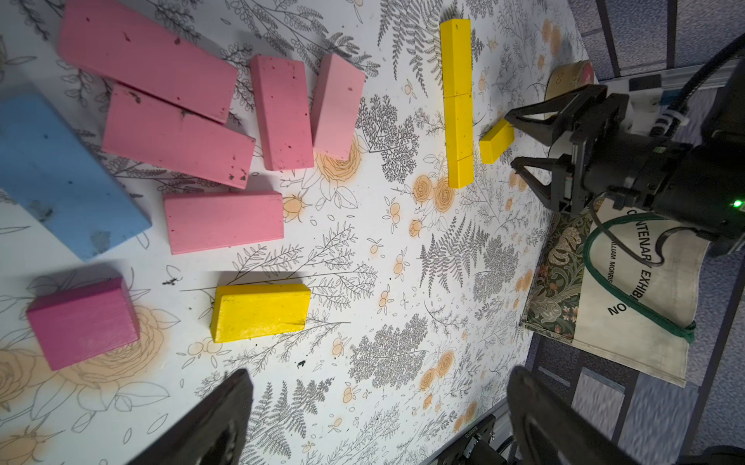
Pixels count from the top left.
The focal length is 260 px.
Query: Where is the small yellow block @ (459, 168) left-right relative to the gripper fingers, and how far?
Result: 9.1 cm to the right
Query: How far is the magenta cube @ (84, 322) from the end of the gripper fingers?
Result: roughly 13.8 cm
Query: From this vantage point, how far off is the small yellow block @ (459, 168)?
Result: roughly 28.8 cm
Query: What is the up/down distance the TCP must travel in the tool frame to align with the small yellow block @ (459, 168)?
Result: 1.5 cm up
